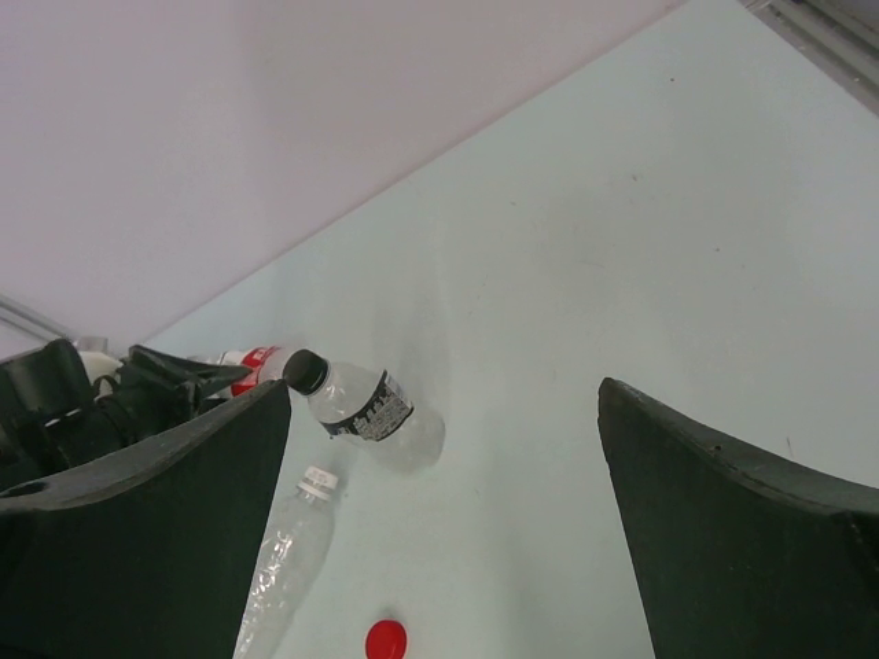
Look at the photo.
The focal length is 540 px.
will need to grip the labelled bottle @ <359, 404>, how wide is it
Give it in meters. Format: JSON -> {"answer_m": 0.060}
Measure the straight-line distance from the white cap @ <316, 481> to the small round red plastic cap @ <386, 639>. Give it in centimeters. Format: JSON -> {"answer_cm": 14.6}
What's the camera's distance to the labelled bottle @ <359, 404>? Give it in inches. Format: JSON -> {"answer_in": 15.5}
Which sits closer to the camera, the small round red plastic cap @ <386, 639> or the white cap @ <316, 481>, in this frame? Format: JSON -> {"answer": "small round red plastic cap"}
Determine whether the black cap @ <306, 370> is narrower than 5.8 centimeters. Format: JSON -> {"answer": true}
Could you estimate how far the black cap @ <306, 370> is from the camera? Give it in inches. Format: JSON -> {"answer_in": 14.9}
